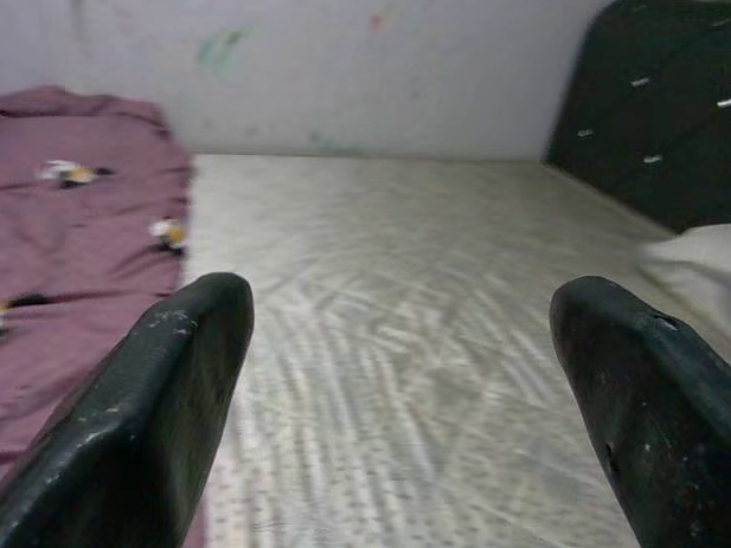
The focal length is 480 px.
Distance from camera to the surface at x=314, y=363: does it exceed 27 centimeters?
yes
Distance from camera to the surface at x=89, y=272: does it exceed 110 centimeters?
no
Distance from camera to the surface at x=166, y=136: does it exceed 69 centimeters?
yes
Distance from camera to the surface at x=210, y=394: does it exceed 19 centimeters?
no
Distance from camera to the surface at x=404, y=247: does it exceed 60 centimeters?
yes
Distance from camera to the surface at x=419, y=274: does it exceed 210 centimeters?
no
